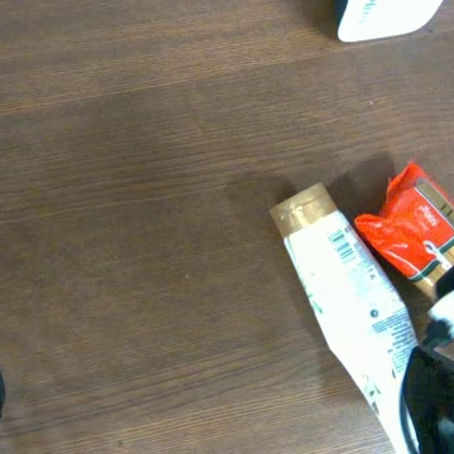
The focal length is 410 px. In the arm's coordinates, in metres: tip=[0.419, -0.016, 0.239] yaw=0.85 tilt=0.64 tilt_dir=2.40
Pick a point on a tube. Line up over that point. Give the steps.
Tube: at (358, 307)
Spot straight below the gripper: (201, 324)
Offset right in the image ≈ 0.117 m
Offset up in the image ≈ 0.015 m
Image right, in the arm's axes = (cos(yaw), sin(yaw)) = (cos(0.85), sin(0.85)) = (0.660, 0.751)
Image up, in the arm's axes = (-sin(yaw), cos(yaw)) = (-0.751, 0.660)
Move = offset right × image right + offset up × image up = 0.117 × (0.660, 0.751) + 0.015 × (-0.751, 0.660) = (0.066, 0.098) m
Goal = tip + move = (0.419, -0.016) + (0.066, 0.098) = (0.485, 0.082) m
Distance to move = √(0.066² + 0.098²) = 0.118 m
Lined up to begin with (within 0.02 m)? 0.118 ≥ 0.02, so no
